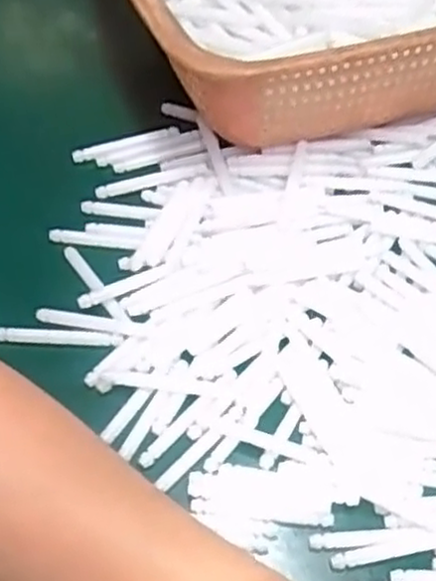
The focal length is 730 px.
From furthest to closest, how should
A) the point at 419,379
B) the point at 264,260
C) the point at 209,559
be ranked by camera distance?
the point at 264,260, the point at 419,379, the point at 209,559

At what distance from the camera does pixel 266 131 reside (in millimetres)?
379

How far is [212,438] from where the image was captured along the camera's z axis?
315 mm

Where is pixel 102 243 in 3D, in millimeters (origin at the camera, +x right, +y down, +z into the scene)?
(-57, -22, 376)

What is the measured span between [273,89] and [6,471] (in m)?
0.210

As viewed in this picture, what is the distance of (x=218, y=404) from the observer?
1.060ft

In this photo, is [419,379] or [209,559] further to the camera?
[419,379]

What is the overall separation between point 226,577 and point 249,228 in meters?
0.183

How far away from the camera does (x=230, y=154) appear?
0.400 m

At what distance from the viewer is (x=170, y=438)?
318 mm

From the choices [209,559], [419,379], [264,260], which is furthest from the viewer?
[264,260]

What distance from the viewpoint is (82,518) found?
0.249 meters

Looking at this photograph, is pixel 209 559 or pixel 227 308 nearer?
pixel 209 559

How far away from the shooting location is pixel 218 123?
0.385m

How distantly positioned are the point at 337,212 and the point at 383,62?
7.3 cm

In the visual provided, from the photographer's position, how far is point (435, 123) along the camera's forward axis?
39.9cm

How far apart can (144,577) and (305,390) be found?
121mm

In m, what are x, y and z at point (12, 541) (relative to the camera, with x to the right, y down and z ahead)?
(-0.071, 0.087, 0.250)

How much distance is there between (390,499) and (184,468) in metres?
0.088

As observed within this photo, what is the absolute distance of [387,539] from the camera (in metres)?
0.288

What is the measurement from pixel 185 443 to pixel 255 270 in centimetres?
9.1

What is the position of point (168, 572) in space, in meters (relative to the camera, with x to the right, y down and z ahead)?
(-0.016, 0.094, 0.237)
